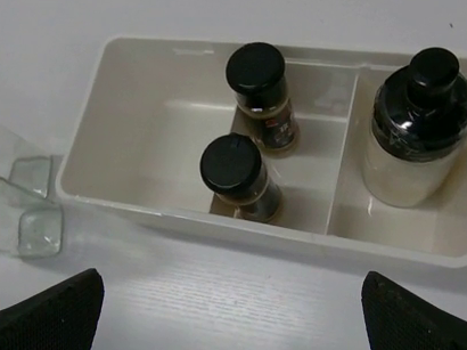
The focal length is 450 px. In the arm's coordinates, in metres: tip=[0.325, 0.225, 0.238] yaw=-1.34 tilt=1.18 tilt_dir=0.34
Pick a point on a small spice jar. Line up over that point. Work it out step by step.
Small spice jar: at (234, 172)
Going straight down, the gripper lands at: (315, 327)
Error right in the image ~ -0.033 m
Error up in the image ~ 0.088 m
Image right, in the arm's axes = (cos(yaw), sin(yaw)) = (cos(-1.34), sin(-1.34)) = (0.229, -0.973)
Image up, in the arm's axes = (-sin(yaw), cos(yaw)) = (0.973, 0.229)
Move = error right * image right + error up * image up = -0.033 * (0.229, -0.973) + 0.088 * (0.973, 0.229) = (0.078, 0.052) m
New position = tip + move = (0.325, 0.225) + (0.078, 0.052) = (0.403, 0.277) m
Length of the move = sqrt(0.078**2 + 0.052**2) = 0.094 m
Lined up before the move (within 0.02 m)? 0.094 >= 0.02, so no
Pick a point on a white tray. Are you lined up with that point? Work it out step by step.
White tray: at (161, 102)
Going straight down, the gripper lands at: (315, 327)
Error right in the image ~ -0.137 m
Error up in the image ~ 0.213 m
Image right, in the arm's axes = (cos(yaw), sin(yaw)) = (cos(-1.34), sin(-1.34)) = (0.229, -0.973)
Image up, in the arm's axes = (-sin(yaw), cos(yaw)) = (0.973, 0.229)
Move = error right * image right + error up * image up = -0.137 * (0.229, -0.973) + 0.213 * (0.973, 0.229) = (0.176, 0.182) m
New position = tip + move = (0.325, 0.225) + (0.176, 0.182) = (0.501, 0.407) m
Length of the move = sqrt(0.176**2 + 0.182**2) = 0.253 m
Lined up (within 0.02 m)? 0.253 >= 0.02, so no
